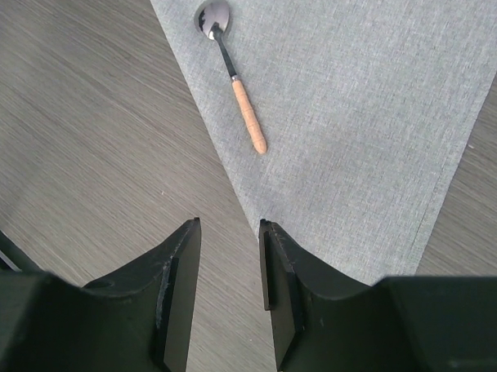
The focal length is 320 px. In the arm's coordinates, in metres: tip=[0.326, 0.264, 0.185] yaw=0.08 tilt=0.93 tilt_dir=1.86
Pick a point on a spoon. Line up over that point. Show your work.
Spoon: pixel (212, 15)
Spot straight below the gripper: (280, 214)
Offset right in the image ≈ -0.065 m
Offset up in the image ≈ 0.199 m
Image right, in the arm's axes = (cos(yaw), sin(yaw)) = (cos(0.08), sin(0.08)) = (0.997, 0.080)
Image up, in the arm's axes = (-sin(yaw), cos(yaw)) = (-0.080, 0.997)
Move = offset right × image right + offset up × image up = -0.065 × (0.997, 0.080) + 0.199 × (-0.080, 0.997) = (-0.081, 0.193) m
Goal = tip + move = (0.326, 0.264) + (-0.081, 0.193) = (0.245, 0.457) m
Distance to move = √((-0.081)² + 0.193²) = 0.209 m
Lined up to begin with (within 0.02 m)? 0.209 ≥ 0.02, so no
